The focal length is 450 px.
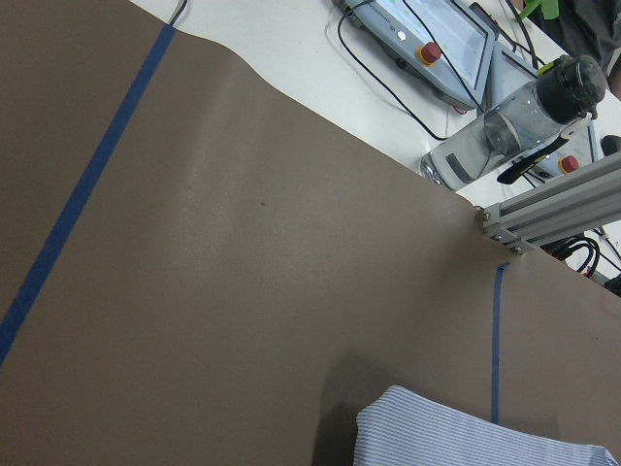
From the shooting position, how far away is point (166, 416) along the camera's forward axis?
0.278 meters

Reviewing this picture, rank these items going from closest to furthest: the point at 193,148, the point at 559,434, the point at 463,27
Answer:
1. the point at 193,148
2. the point at 559,434
3. the point at 463,27

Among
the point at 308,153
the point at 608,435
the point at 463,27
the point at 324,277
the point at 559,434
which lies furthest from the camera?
the point at 463,27

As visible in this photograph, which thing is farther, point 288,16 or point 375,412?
point 288,16

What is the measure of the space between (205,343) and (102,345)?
64 mm

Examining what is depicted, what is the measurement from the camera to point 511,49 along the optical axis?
2.957ft

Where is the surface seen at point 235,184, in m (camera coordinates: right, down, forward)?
(-0.060, -0.040, 0.357)

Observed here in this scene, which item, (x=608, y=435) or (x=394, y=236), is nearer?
(x=394, y=236)

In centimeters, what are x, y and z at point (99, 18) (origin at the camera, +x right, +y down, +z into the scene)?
(-16.0, -16.4, 34.1)

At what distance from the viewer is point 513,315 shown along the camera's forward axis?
48.6cm

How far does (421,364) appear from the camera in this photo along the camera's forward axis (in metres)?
0.398

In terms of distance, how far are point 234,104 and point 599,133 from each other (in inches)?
37.72

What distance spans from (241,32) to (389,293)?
370mm

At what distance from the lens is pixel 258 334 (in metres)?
0.327

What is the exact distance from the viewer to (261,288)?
34.0 centimetres

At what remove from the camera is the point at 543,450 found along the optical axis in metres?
0.429

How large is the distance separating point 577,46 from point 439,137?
0.880 m

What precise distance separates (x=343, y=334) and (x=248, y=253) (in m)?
0.101

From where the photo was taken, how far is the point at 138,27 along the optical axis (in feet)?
1.169

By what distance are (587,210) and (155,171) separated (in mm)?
386

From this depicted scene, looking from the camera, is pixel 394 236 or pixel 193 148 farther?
pixel 394 236

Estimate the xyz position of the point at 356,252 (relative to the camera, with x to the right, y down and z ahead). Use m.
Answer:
(0.040, 0.015, 0.399)

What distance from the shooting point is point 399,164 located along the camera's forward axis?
46.6 cm
